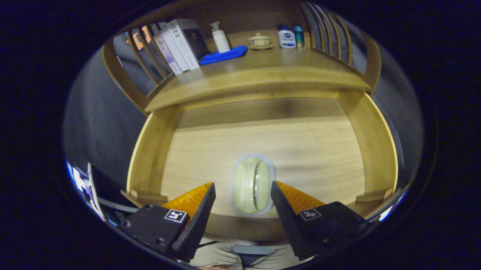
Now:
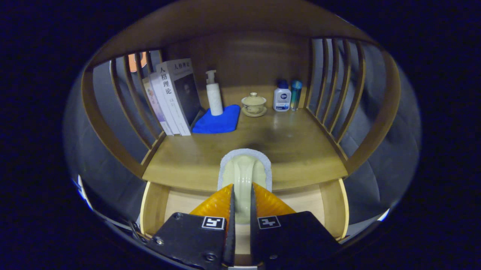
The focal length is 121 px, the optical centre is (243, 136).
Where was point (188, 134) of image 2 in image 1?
[196, 67]
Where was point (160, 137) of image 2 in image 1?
[168, 77]
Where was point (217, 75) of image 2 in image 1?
[221, 27]
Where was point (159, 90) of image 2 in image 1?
[169, 38]
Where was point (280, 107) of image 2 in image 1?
[286, 44]
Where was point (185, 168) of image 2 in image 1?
[191, 84]
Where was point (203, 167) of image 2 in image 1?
[210, 78]
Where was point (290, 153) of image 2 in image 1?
[302, 63]
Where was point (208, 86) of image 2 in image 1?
[214, 32]
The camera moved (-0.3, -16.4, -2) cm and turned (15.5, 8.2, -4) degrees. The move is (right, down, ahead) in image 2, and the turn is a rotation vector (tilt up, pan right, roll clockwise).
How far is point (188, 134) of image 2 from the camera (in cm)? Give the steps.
Match in image 1: (196, 67)
Lens distortion: too large to triangulate
Estimated depth ≈ 35.4 cm
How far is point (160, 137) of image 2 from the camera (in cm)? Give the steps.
Match in image 1: (168, 77)
Lens distortion: too large to triangulate
Estimated depth ≈ 32.8 cm
